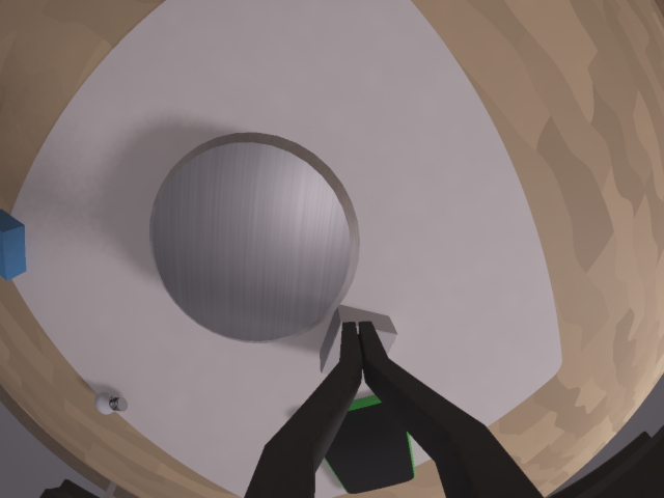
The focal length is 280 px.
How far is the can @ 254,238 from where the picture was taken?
Somewhere near 96 mm.
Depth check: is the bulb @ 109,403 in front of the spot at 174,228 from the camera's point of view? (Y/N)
N
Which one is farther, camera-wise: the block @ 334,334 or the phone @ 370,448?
I'd go with the phone.
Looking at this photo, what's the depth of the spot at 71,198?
It's about 116 mm away.
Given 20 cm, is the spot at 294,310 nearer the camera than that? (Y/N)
Y
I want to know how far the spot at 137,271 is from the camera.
I'd estimate 132 mm.
